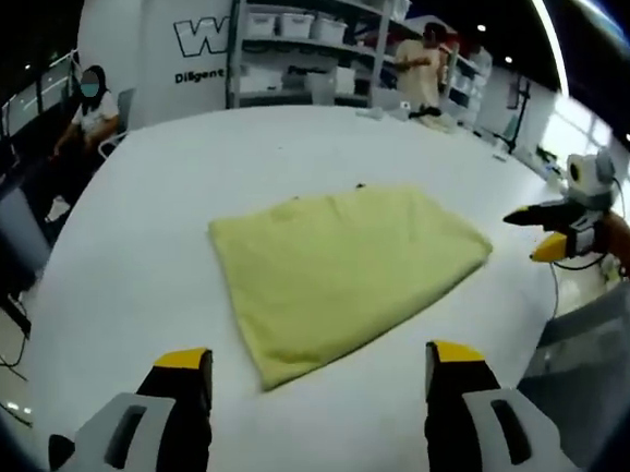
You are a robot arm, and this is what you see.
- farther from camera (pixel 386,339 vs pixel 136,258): pixel 136,258
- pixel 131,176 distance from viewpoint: 38 centimeters
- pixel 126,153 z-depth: 49 centimeters
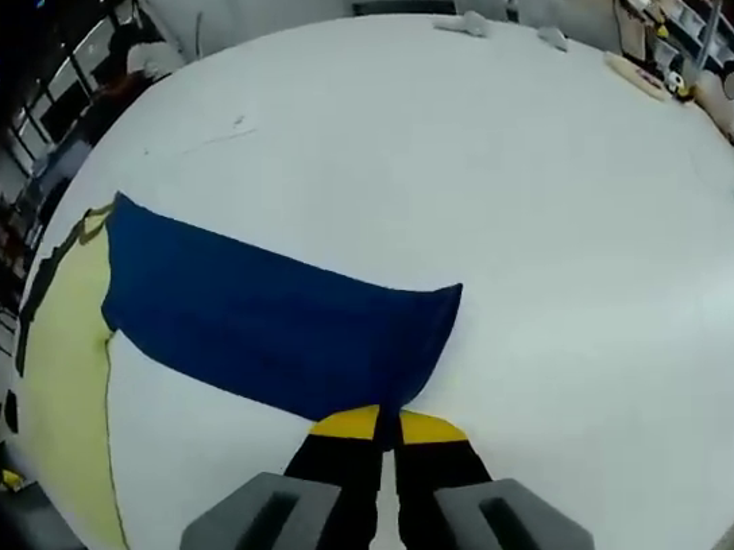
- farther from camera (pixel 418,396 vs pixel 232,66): pixel 232,66
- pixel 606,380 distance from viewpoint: 13 centimeters
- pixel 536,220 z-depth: 19 centimeters
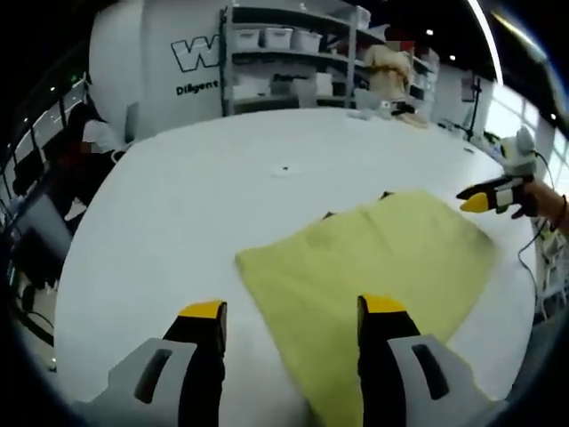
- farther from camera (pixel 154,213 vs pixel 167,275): pixel 154,213
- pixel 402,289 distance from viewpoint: 16 centimeters
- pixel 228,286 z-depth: 17 centimeters
